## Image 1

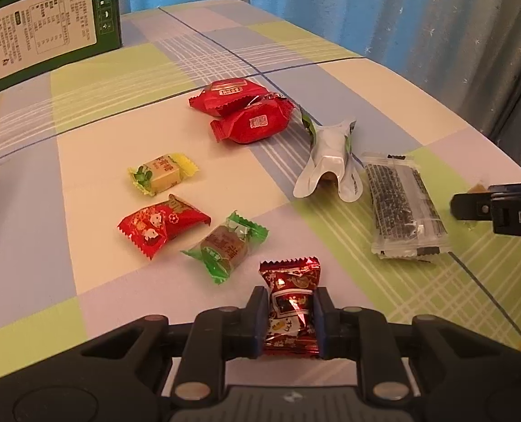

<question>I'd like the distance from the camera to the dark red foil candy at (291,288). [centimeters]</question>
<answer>15.4 cm</answer>
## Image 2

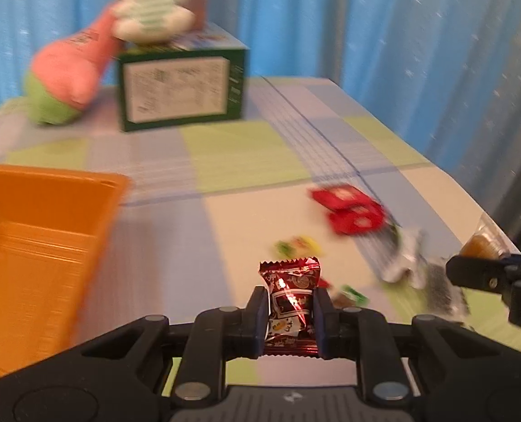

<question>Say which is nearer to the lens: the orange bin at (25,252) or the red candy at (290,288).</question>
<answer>the red candy</answer>
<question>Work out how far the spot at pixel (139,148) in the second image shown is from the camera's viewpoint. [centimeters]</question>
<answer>46.7 cm</answer>
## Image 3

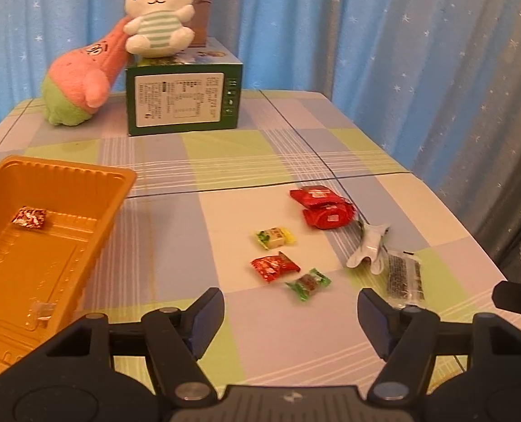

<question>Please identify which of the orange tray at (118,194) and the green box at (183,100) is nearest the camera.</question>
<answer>the orange tray</answer>
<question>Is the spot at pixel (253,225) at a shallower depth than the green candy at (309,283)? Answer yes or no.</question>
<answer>no</answer>
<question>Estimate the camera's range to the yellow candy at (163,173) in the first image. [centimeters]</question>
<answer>22.2 cm</answer>
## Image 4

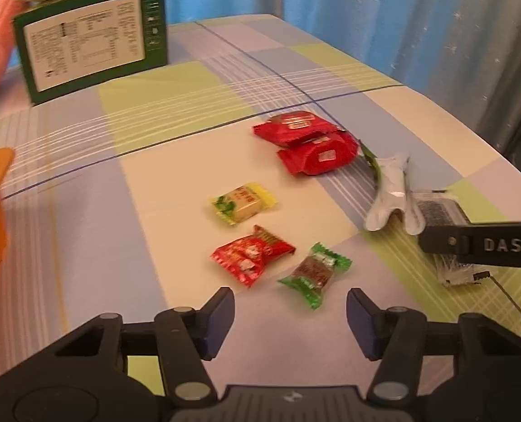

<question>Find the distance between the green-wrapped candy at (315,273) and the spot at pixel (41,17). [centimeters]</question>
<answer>41.7 cm</answer>
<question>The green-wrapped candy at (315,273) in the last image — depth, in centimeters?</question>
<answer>20.4 cm</answer>
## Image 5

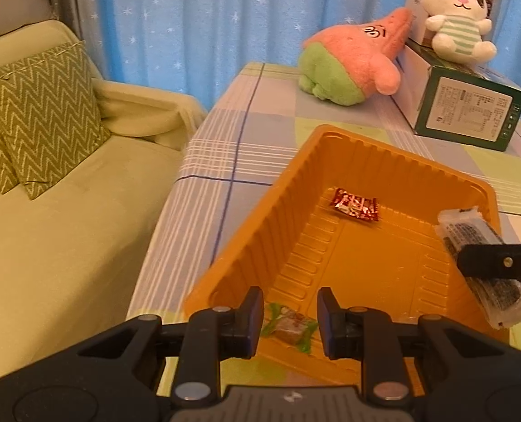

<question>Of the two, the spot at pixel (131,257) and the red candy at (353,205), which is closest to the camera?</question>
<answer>the red candy at (353,205)</answer>
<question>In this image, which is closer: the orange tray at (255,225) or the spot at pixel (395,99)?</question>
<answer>the orange tray at (255,225)</answer>
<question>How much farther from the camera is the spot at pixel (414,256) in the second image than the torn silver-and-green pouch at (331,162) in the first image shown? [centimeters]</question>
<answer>11.0 cm</answer>
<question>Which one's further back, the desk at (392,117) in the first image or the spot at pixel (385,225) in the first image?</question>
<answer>the desk at (392,117) in the first image</answer>
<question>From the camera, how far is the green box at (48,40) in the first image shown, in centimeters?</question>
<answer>33.2 cm</answer>
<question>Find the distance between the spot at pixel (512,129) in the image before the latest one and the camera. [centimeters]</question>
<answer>100.5 cm</answer>
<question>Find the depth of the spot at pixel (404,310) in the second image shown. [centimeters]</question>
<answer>30.2 cm</answer>
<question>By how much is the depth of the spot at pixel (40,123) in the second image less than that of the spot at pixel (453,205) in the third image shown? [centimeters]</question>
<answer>67.3 cm</answer>
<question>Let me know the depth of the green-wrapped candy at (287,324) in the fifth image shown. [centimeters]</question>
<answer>24.3 cm</answer>
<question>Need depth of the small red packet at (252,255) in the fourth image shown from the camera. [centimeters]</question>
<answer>20.7 cm</answer>
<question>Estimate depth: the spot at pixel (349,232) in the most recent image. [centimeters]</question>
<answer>34.0 cm</answer>
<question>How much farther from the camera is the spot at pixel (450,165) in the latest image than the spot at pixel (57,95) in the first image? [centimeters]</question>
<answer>13.6 cm</answer>
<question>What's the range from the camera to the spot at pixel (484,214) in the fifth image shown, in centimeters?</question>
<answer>28.9 cm</answer>
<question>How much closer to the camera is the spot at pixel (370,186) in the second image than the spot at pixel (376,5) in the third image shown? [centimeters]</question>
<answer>30.0 cm</answer>
